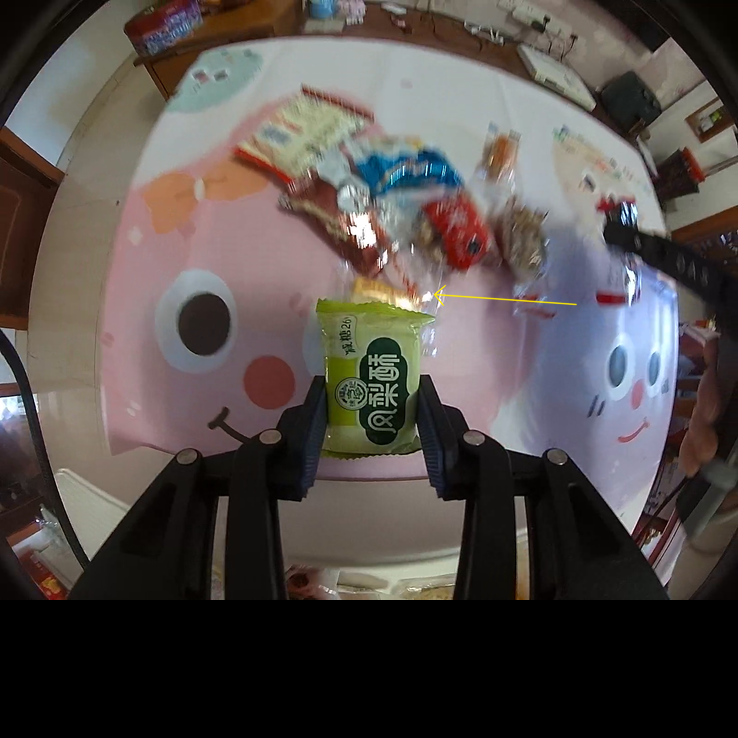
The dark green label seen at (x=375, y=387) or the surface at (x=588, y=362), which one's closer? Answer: The dark green label seen at (x=375, y=387)
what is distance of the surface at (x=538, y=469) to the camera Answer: 2.5 in
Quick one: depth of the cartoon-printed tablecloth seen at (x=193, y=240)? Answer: 6.6 in
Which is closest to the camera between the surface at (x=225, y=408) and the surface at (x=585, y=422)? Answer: The surface at (x=225, y=408)
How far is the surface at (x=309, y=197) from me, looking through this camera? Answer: 6.8 in
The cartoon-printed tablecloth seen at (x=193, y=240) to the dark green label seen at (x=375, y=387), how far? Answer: 6.3 in
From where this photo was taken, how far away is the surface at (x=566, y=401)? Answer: 7.3 in
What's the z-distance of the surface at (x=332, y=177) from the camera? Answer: 6.7 in
